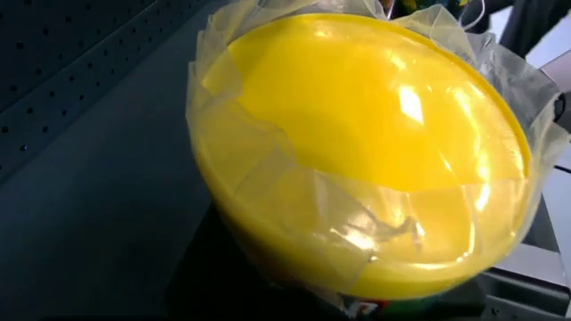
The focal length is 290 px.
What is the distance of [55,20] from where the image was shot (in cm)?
25.7

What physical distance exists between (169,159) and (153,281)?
114 mm

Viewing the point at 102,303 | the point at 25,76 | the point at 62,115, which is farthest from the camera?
the point at 62,115

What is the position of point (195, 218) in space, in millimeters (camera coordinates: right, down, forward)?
(-78, 45, 255)

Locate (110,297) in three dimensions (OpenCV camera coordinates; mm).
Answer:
(-128, 95, 211)

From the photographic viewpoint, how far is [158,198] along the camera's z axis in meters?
0.260

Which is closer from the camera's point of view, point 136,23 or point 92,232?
point 92,232

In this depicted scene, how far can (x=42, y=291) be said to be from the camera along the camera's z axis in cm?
20.7

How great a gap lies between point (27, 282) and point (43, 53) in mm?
191

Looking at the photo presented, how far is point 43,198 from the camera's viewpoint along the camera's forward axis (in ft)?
0.807

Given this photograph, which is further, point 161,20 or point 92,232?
point 161,20

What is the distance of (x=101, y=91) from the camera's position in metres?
0.324

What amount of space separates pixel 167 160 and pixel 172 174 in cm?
1.7

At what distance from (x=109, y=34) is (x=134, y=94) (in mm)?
68

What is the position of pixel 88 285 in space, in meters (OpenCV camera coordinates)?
(-0.145, 0.087, 0.213)

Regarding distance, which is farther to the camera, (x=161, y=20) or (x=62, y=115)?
(x=161, y=20)

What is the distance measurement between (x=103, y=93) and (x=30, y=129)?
0.282 ft

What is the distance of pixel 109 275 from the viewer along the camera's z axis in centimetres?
21.9

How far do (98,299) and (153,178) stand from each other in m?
0.104

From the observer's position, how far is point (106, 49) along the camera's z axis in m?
0.317

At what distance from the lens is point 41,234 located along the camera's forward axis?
0.229 m

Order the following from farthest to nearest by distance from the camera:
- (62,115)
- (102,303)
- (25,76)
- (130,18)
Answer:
(130,18) → (62,115) → (25,76) → (102,303)

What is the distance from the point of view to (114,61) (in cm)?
33.2
